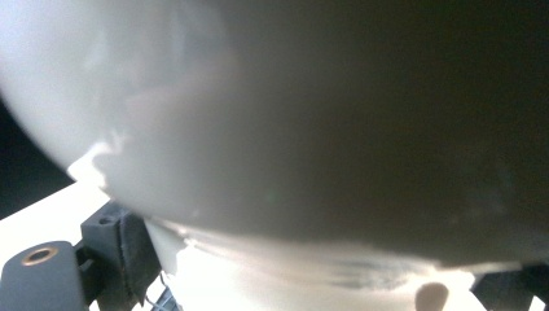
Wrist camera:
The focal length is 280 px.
> Compare the depth of the point at column 100, row 252 and the point at column 40, row 206; which is closer to the camera?
A. the point at column 100, row 252 B. the point at column 40, row 206
A. the point at column 100, row 252
> For this image, is the point at column 53, row 205 less than 33 centimeters away from the camera?
A. No B. Yes
A. No
> Tell me which of the point at column 51, row 231 and the point at column 40, row 272 is more distant from the lens.
A. the point at column 40, row 272 B. the point at column 51, row 231
B. the point at column 51, row 231
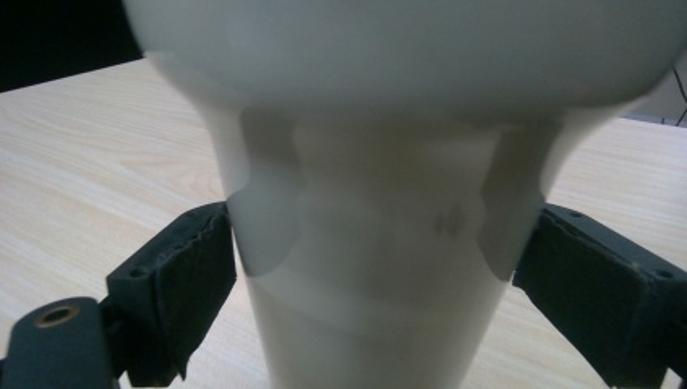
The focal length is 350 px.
> Compare the depth of the point at column 60, row 209 and the point at column 538, row 292; which is closer to the camera?
A. the point at column 60, row 209 B. the point at column 538, row 292
B. the point at column 538, row 292
> For this image, is the point at column 39, row 312 less than 3 centimeters away from the camera?
A. No B. Yes
A. No
> Tell me which of the point at column 102, row 239 and the point at column 169, row 156 is more distant from the lens.
A. the point at column 169, row 156 B. the point at column 102, row 239
A. the point at column 169, row 156
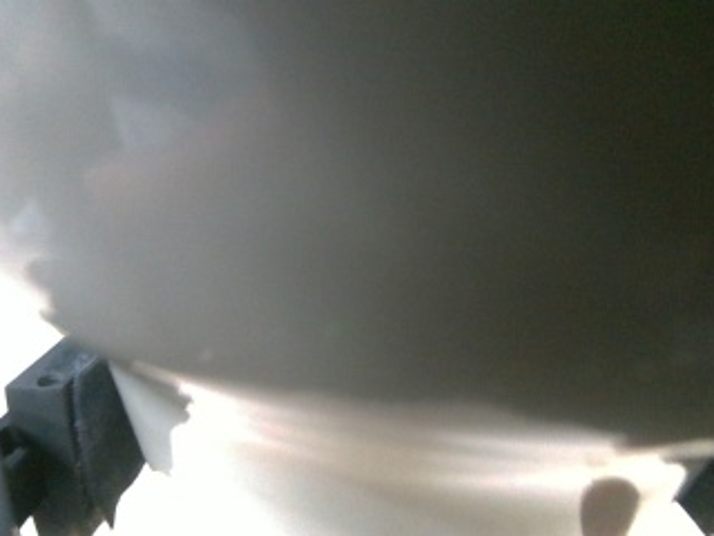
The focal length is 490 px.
> For this image, is the point at column 76, row 436 less than 10 centimeters away from the camera?
A. No B. Yes
B. Yes
